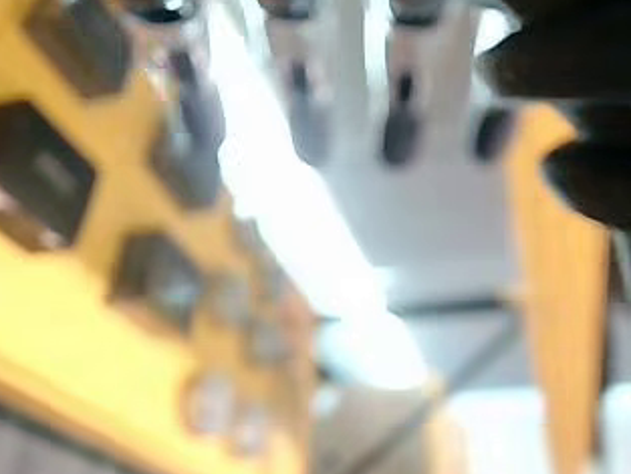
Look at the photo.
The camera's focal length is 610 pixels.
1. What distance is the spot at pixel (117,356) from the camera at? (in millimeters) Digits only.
693
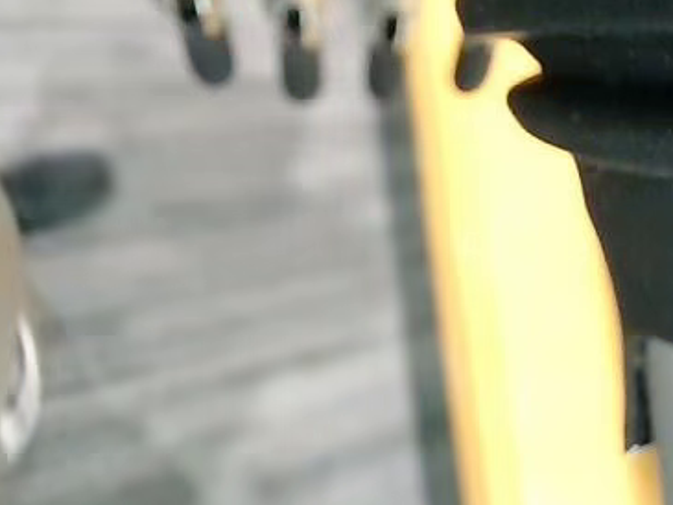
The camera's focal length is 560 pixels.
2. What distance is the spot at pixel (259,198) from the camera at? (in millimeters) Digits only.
610
